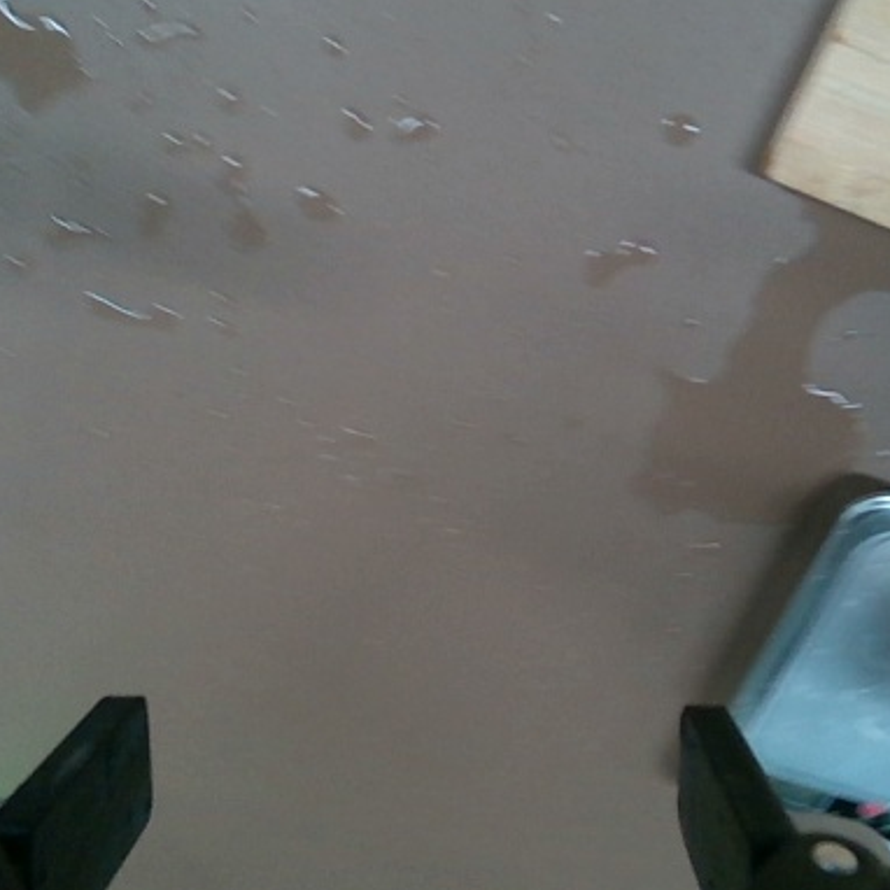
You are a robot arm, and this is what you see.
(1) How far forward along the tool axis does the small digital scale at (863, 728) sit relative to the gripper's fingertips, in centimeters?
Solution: Close to 25.2 cm.
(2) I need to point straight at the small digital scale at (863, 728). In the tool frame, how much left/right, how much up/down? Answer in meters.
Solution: Move 0.194 m right and 0.109 m down.
